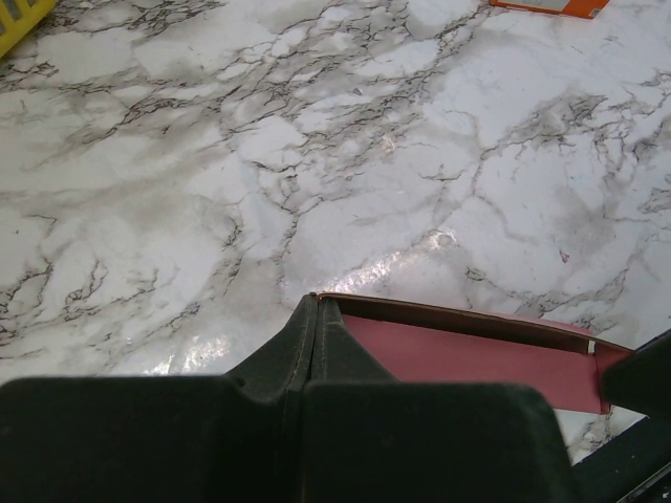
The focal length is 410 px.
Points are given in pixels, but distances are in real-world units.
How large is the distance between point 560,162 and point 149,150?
0.285 m

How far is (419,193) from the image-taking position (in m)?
0.274

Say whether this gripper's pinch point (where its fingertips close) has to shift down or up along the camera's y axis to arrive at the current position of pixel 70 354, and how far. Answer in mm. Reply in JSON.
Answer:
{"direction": "down", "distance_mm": 32}

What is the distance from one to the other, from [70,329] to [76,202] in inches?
2.89

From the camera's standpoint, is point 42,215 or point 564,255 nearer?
point 42,215

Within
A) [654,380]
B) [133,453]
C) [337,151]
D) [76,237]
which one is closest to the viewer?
[133,453]

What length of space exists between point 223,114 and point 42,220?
12.3cm

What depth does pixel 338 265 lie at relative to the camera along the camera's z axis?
0.817ft

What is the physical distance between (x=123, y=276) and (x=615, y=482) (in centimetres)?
31.1

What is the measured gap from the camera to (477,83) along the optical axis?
31.2 cm

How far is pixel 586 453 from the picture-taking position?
238mm

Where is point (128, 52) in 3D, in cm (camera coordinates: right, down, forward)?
(-14.0, -13.6, 27.1)

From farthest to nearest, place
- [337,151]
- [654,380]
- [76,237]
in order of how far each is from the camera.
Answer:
[337,151] → [76,237] → [654,380]

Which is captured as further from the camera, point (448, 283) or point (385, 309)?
point (448, 283)

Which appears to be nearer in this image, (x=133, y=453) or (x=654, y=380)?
(x=133, y=453)

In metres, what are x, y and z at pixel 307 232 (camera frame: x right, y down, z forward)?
(-0.019, -0.015, 0.252)

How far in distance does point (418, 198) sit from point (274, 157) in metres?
0.098

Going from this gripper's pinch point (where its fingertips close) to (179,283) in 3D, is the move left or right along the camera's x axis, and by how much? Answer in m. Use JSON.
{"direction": "left", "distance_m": 0.083}

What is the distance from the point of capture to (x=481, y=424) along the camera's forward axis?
31 millimetres

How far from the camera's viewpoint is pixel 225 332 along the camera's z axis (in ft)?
0.743

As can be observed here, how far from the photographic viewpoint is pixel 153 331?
0.221 meters

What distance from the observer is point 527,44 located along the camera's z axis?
33.4 centimetres

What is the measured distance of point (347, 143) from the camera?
0.908 feet

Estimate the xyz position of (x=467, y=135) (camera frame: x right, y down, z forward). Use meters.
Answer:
(0.093, -0.087, 0.295)

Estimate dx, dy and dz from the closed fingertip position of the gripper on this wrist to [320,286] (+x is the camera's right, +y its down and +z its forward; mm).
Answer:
(-4, -1, 94)

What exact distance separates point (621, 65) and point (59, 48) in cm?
43.0

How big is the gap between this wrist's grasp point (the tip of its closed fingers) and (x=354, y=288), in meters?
0.098
